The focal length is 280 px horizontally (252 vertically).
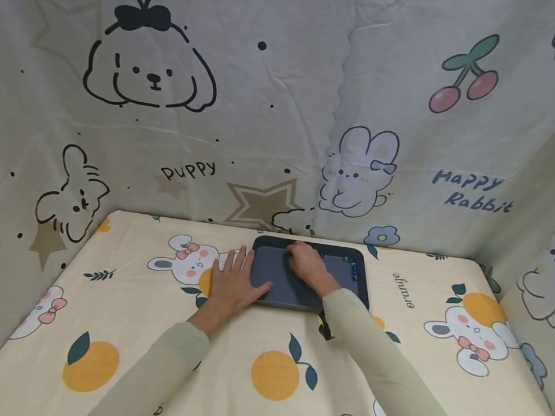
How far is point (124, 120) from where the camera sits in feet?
1.901

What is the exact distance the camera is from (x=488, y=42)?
425 millimetres

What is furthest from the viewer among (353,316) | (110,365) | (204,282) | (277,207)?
(277,207)

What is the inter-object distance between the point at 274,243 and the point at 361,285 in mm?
231

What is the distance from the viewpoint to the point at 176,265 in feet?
2.162

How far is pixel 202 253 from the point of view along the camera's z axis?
0.691m

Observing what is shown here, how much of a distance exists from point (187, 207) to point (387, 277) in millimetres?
543

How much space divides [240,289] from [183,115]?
394 millimetres

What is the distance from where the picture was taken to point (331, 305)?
1.603 feet

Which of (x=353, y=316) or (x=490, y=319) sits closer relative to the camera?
(x=353, y=316)

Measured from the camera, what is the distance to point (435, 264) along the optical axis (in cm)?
74.5

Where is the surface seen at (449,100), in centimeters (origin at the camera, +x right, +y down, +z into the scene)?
(29.7, -20.6, 49.1)

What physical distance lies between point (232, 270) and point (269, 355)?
0.641 ft

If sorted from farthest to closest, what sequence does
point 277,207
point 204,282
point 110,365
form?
point 277,207 > point 204,282 > point 110,365

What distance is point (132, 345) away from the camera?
0.526 meters

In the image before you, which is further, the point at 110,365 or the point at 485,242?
the point at 485,242

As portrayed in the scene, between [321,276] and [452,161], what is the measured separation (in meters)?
0.381

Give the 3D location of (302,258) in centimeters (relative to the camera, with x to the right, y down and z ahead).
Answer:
(5.3, 11.8, 60.2)

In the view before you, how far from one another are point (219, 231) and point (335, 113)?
435 millimetres

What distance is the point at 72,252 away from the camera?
647 millimetres

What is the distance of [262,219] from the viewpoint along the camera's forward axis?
74.9cm

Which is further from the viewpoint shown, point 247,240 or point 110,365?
point 247,240

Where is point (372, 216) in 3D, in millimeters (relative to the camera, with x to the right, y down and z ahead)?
(237, 23, 710)
